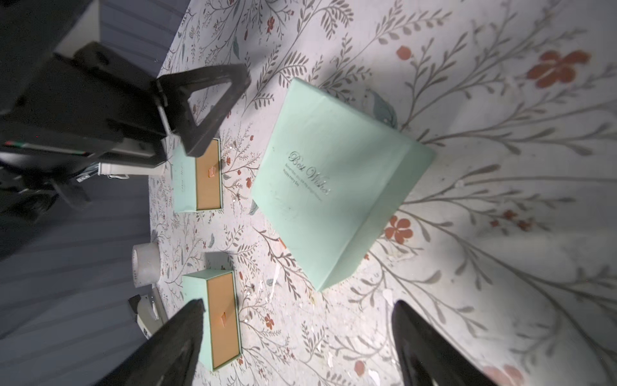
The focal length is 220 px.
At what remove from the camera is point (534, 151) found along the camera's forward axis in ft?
0.297

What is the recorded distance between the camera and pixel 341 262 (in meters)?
0.121

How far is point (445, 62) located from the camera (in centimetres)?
11.3

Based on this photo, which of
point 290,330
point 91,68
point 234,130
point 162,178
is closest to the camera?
point 91,68

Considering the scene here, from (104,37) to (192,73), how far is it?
520mm

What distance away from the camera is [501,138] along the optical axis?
0.098m

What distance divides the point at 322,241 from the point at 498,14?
0.131 m

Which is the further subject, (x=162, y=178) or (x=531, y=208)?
(x=162, y=178)

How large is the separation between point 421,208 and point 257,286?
0.608 feet

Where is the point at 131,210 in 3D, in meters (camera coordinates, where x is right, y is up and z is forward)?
(-0.513, -0.061, 0.660)

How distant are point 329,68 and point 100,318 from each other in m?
0.810

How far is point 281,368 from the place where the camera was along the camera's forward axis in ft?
0.685

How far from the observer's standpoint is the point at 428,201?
11.8 centimetres

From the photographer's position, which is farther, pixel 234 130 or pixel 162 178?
pixel 162 178

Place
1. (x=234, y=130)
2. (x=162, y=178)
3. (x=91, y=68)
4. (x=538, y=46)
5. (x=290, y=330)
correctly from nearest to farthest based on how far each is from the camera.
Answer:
(x=538, y=46), (x=91, y=68), (x=290, y=330), (x=234, y=130), (x=162, y=178)

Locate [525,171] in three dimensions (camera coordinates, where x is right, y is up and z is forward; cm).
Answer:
(9.7, 0.7, 9.2)

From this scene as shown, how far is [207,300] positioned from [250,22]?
0.299 meters

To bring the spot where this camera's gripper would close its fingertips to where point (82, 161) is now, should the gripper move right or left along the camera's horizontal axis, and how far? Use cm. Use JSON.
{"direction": "left", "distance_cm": 11.4}

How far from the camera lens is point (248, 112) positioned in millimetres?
249

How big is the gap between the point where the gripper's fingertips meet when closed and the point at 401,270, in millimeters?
70

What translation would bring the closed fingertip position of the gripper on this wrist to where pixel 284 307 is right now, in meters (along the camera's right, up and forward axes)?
(-0.014, -0.054, 0.110)

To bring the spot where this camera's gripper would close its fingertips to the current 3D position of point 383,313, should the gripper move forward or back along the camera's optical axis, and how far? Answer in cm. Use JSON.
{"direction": "forward", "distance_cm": 4.2}

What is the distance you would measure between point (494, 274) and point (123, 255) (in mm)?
818

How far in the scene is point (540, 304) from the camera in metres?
0.090

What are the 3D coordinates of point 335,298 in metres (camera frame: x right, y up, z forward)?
(0.028, -0.077, 0.164)

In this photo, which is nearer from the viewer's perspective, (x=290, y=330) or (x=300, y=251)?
(x=300, y=251)

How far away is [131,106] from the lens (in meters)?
0.147
